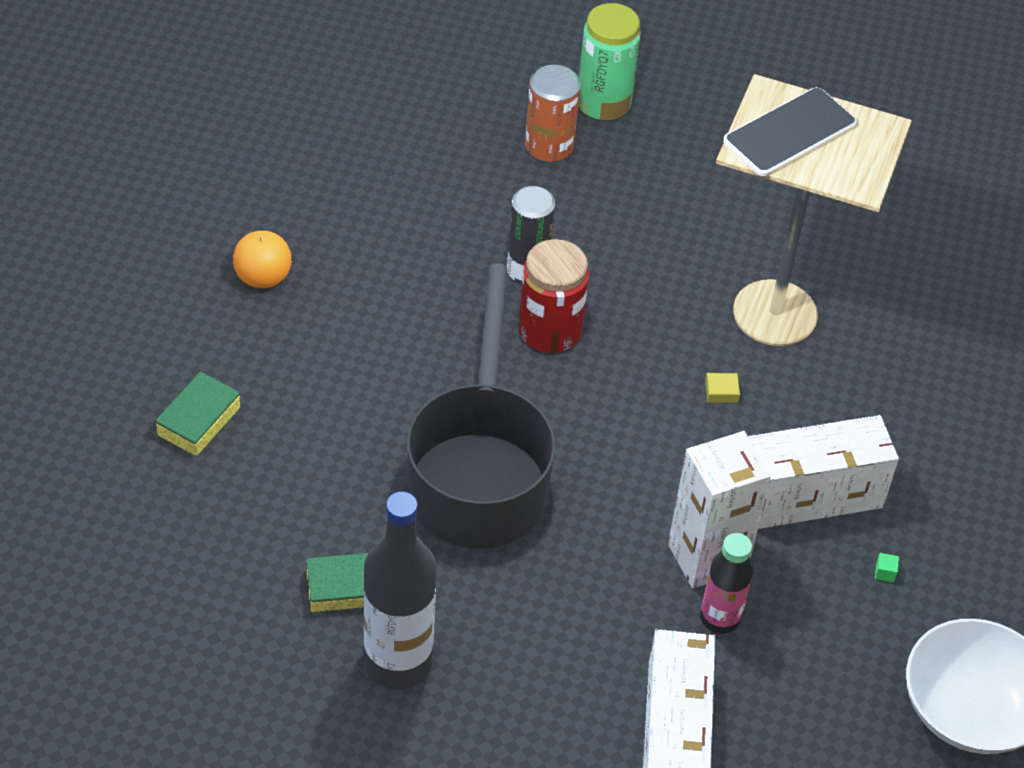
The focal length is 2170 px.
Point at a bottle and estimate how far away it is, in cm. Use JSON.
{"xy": [399, 600], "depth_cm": 225.1}
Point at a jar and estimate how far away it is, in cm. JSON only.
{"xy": [609, 61], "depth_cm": 286.4}
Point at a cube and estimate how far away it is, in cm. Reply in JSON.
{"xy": [886, 567], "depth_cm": 250.2}
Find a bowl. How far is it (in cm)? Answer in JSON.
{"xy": [970, 685], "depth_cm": 243.1}
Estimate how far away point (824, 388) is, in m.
2.688
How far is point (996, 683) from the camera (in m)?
2.433
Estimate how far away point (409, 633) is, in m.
2.305
